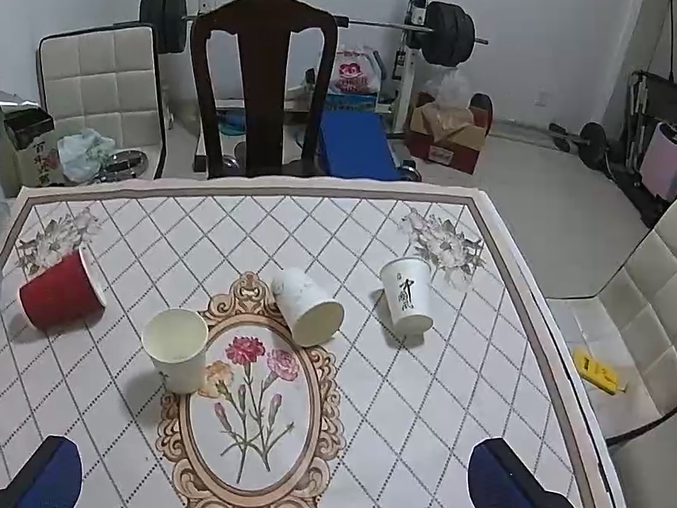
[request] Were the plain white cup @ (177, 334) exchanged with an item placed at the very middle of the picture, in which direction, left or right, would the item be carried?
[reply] Left.
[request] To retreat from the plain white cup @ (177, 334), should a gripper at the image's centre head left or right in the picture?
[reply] Right.
